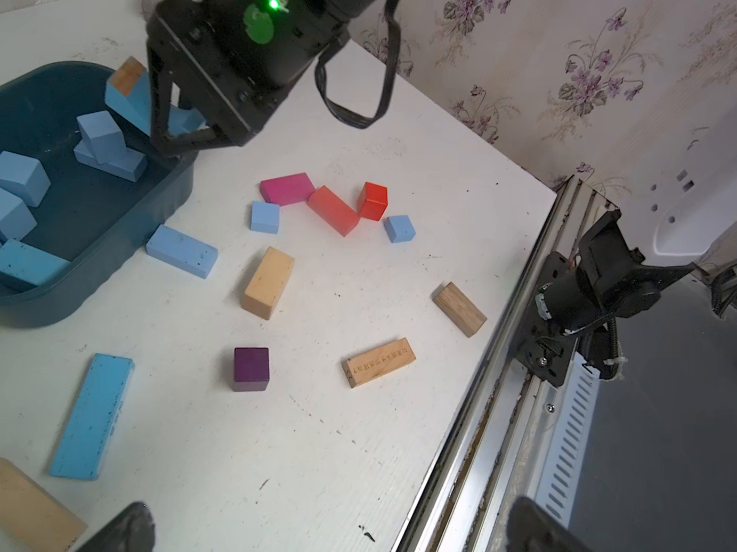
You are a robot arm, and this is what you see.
Using top-left origin pixel coordinates, which of the blue block @ <99, 402> or the small cube @ <17, 174> has the maximum vertical coordinate? the blue block
Hauling the small cube @ <17, 174> over to the blue brick @ <173, 247>, which side of the small cube @ <17, 174> is the trailing side, right or left? left
If the image were mirrored left-to-right, which side would the plain wood block @ <21, 507> be on relative to the blue brick @ <173, 247>, right or left? right
Adding atmospheric haze in post, where far objects fade toward gray, which of the blue brick @ <173, 247> or the plain wood block @ <21, 507> would fade more toward gray? the blue brick
From which side should air be blown at the small cube @ <17, 174> to move it away from the photo's middle, left or right? right
